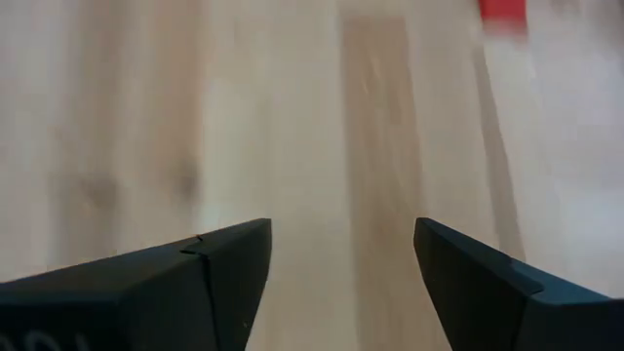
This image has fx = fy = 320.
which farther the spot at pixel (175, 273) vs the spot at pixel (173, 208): the spot at pixel (173, 208)
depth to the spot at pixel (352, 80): 0.227 m
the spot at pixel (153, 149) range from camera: 0.206 m
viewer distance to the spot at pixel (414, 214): 0.211 m
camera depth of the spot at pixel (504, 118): 0.230 m
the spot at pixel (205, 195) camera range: 0.203 m
